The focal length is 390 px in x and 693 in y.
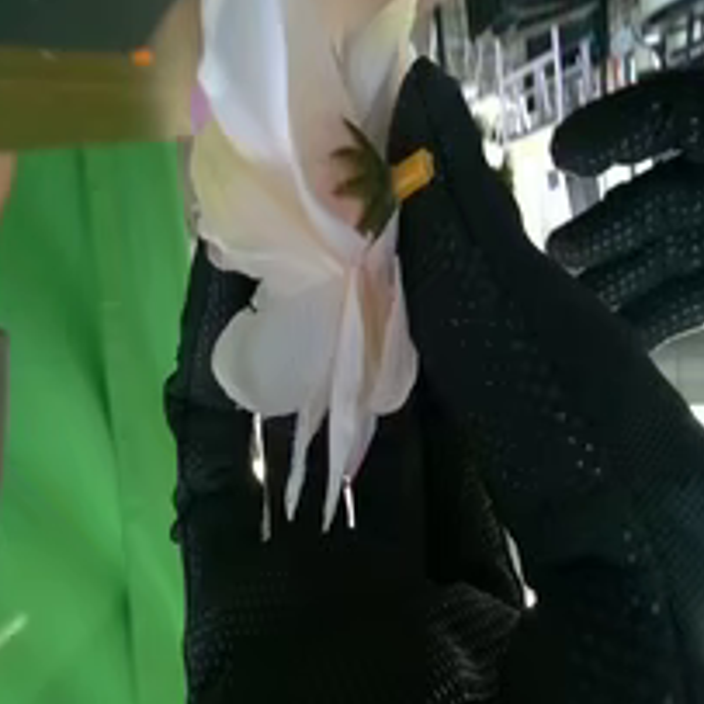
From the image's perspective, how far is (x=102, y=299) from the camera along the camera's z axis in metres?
1.060

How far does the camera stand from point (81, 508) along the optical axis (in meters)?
1.063

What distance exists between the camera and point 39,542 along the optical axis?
1.012 m

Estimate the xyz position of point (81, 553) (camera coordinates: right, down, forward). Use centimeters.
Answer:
(-75.9, 31.8, 107.9)

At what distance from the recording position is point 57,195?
0.995 meters

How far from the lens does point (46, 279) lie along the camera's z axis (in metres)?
0.975

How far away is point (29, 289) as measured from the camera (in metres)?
0.950

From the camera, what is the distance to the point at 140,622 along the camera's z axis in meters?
1.162

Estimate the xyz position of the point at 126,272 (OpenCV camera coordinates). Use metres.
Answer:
(-0.645, -0.128, 1.105)

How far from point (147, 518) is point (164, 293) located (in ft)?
1.252

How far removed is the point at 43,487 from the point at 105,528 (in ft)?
0.549

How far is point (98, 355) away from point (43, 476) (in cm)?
21.6

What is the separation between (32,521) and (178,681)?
1.724 ft

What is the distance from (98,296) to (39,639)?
0.540 m

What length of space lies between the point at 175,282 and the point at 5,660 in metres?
0.688

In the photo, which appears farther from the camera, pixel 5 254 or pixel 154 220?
pixel 154 220

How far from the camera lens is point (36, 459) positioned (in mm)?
982

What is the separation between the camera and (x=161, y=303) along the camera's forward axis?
1.169 metres

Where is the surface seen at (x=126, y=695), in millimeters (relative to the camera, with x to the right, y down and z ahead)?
(-695, 595, 1184)
